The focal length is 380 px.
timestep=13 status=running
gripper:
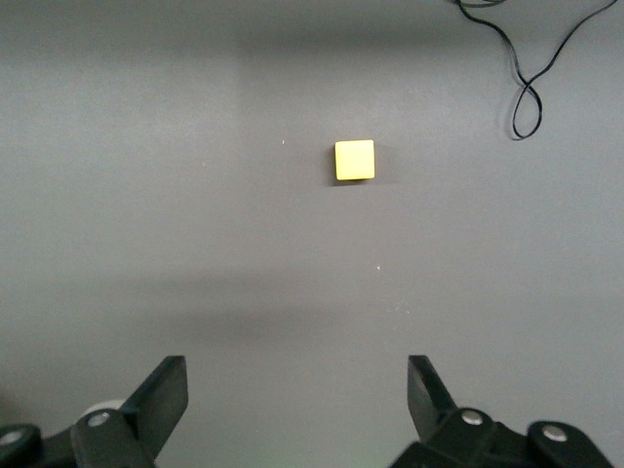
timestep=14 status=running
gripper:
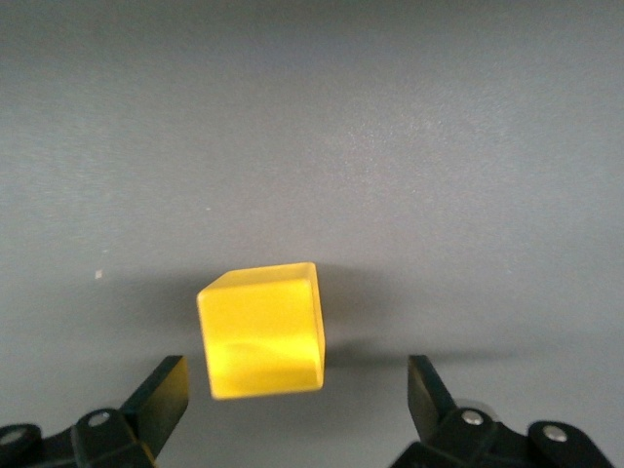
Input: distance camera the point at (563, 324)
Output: 20.5 cm
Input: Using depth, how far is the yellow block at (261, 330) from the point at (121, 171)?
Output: 12.2 cm
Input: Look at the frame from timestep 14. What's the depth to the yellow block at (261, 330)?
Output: 15.6 cm
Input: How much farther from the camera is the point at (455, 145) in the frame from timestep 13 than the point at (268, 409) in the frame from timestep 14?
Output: 32.8 cm
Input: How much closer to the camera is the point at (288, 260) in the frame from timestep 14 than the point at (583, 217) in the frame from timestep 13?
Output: 34.7 cm
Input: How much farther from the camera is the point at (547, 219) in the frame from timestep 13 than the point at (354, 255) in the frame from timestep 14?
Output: 35.1 cm
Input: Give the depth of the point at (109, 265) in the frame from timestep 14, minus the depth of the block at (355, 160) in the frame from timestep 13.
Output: -29.2 cm
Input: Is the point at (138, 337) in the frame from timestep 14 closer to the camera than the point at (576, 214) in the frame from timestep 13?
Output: yes
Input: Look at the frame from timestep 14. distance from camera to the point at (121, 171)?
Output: 20.5 cm
